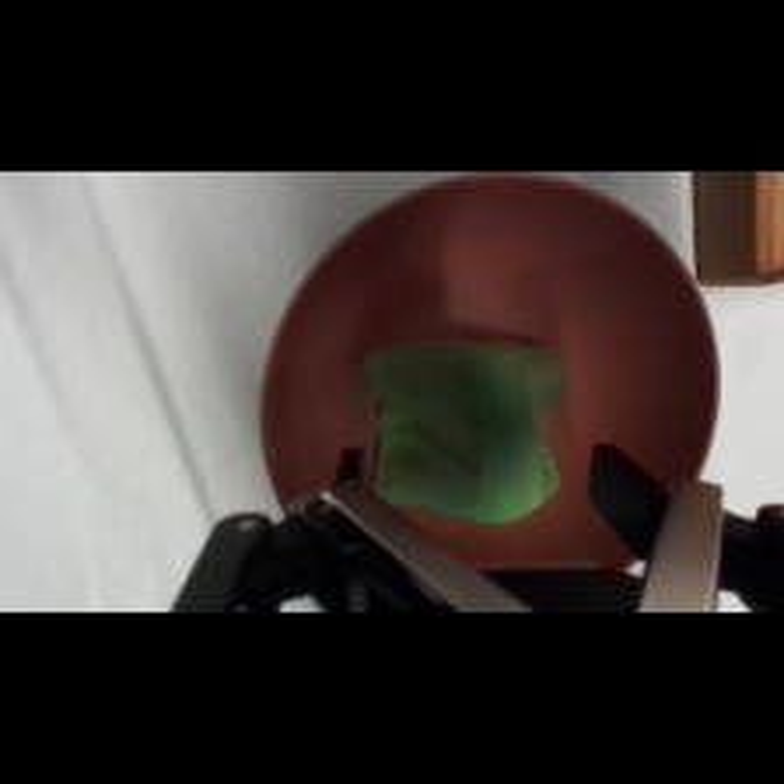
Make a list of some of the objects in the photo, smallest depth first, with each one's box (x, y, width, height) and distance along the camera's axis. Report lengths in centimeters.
- red bowl: [262, 175, 456, 392], 18.1 cm
- brown wooden box: [693, 172, 91, 112], 18.5 cm

